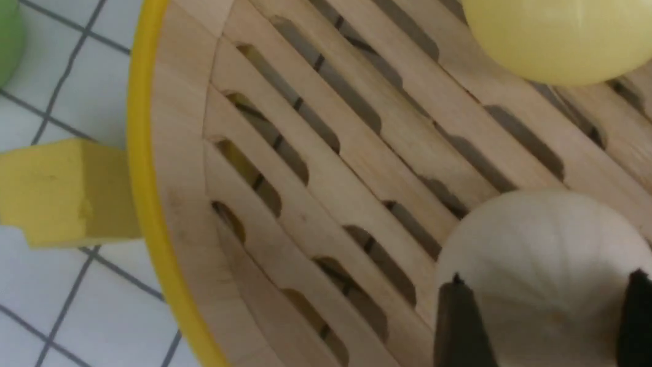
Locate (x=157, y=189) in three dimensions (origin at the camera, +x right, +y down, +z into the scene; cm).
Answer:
(-5.2, 0.2, 17.1)

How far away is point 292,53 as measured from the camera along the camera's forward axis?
0.187 metres

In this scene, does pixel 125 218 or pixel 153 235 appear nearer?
pixel 153 235

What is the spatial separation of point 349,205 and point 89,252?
0.387 feet

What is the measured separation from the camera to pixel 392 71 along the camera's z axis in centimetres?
18.1

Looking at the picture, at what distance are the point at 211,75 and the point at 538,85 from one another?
0.105 meters

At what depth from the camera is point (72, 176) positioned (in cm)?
18.7

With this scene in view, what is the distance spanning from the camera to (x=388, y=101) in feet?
0.581

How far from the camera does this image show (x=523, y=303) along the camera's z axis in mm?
117

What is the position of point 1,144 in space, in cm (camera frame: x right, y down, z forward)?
(-14.0, -1.7, 24.2)

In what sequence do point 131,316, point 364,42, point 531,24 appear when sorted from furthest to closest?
1. point 131,316
2. point 364,42
3. point 531,24

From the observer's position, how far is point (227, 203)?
183mm

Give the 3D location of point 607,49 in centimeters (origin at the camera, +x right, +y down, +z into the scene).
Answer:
(6.6, -3.1, 13.1)

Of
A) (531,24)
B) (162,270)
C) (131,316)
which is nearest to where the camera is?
(531,24)

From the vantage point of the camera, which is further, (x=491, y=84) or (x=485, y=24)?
(x=491, y=84)

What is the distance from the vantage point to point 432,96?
0.171 meters

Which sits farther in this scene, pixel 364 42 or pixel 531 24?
pixel 364 42

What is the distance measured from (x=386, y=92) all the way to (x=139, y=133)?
0.078 metres

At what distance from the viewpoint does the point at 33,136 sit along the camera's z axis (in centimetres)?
23.8

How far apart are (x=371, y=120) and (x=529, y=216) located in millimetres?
72

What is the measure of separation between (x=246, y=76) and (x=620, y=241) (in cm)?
12.3

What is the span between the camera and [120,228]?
0.650 feet

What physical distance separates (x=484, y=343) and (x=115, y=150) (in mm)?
154
